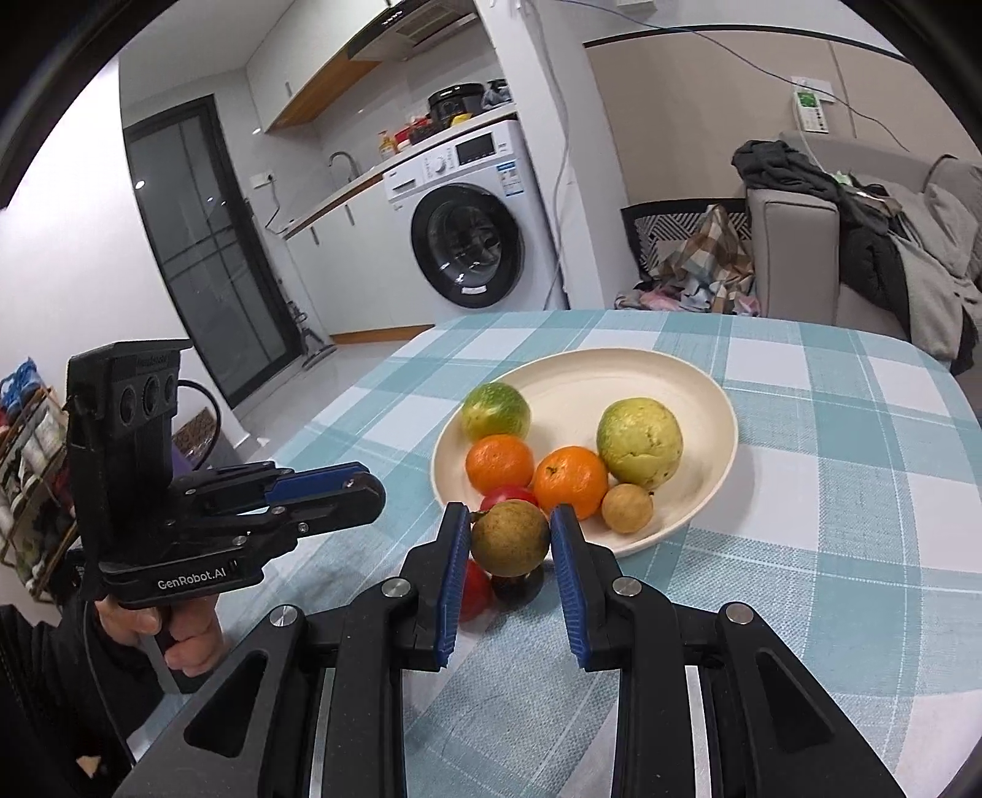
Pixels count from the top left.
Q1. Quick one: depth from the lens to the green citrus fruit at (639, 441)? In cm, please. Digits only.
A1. 18.0

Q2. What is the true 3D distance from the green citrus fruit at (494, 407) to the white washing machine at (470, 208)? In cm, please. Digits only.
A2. 131.4

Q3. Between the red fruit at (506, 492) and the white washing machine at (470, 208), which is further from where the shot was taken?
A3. white washing machine

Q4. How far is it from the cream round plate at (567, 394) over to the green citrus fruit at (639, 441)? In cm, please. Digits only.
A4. 12.3

